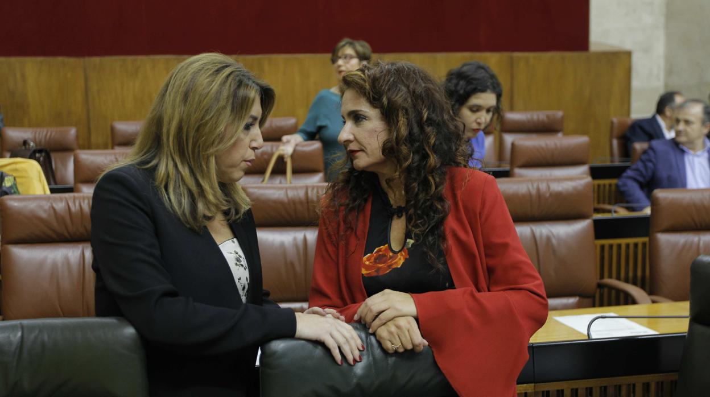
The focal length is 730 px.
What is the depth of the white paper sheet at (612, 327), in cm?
206.2
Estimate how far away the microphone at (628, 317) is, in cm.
180.1
